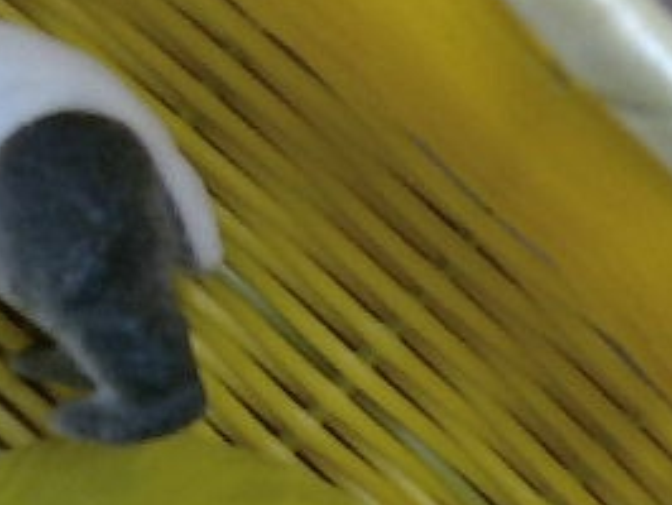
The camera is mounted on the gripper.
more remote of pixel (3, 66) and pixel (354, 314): pixel (354, 314)
